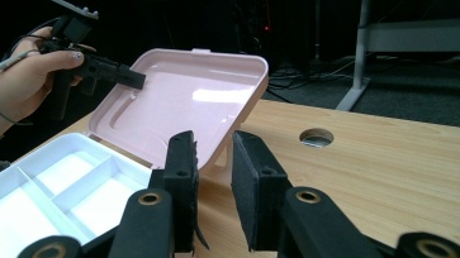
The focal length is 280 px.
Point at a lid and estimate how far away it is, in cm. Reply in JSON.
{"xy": [199, 95], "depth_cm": 35.5}
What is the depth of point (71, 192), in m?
0.28
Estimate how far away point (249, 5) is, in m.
1.89
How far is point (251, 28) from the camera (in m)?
1.93
